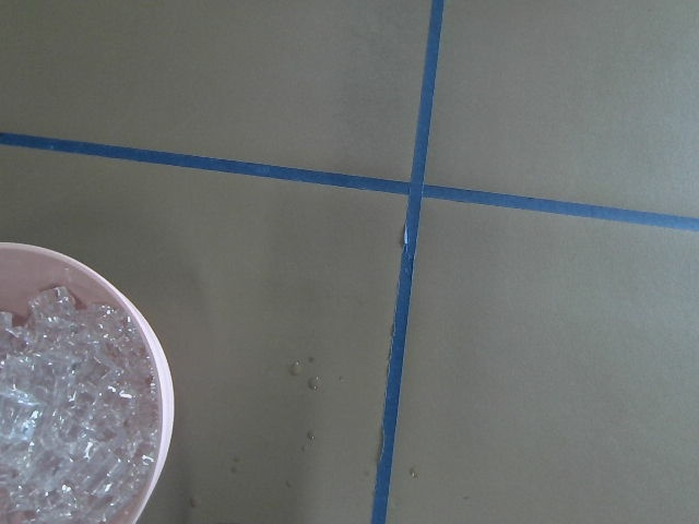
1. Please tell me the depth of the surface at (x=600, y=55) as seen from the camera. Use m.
About 0.412 m
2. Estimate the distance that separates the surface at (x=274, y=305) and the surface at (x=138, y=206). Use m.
About 0.132 m
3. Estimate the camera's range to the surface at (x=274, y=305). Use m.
About 0.380 m
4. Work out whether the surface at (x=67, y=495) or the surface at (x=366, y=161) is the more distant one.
The surface at (x=366, y=161)
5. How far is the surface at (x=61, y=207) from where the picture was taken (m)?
About 0.391 m
